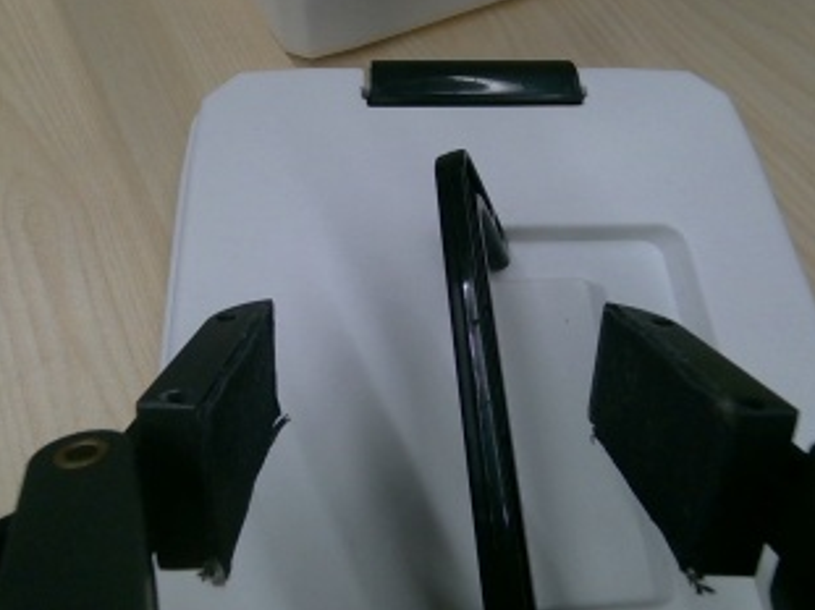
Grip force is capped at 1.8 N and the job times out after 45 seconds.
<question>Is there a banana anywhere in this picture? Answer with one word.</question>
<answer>No</answer>
<question>What's the biggest dimension of the black latch at <473, 79>?</question>
<answer>6.7cm</answer>
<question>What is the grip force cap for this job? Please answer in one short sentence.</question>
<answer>The grip force cap is 1.8 N.</answer>
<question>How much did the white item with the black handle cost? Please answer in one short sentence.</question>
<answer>I can't tell its price from the photo.</answer>
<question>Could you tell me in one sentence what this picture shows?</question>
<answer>Two black gripper fingers are positioned on either side of a black handle on a white lid, which rests on a light wood-grain surface.</answer>
